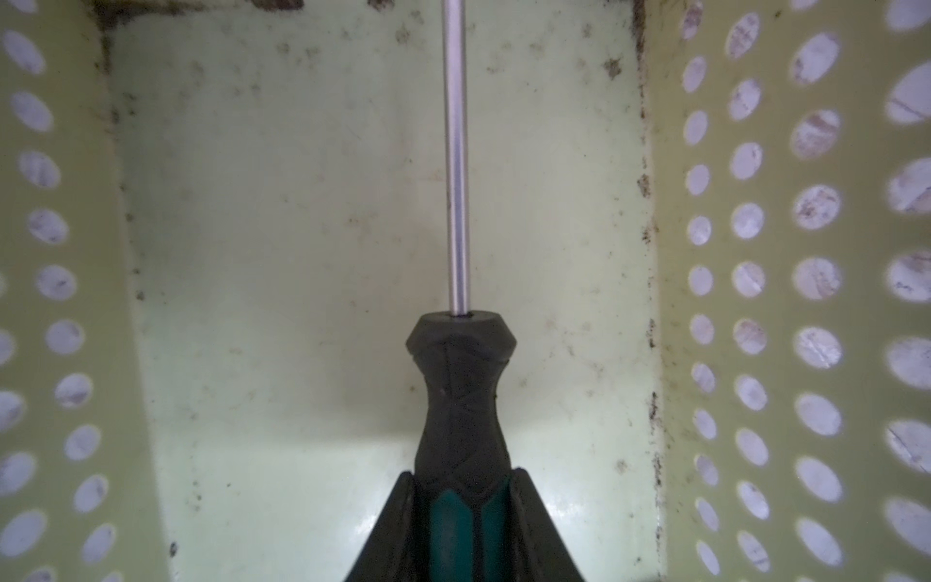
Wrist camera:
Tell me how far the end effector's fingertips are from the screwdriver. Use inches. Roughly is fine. 1 in
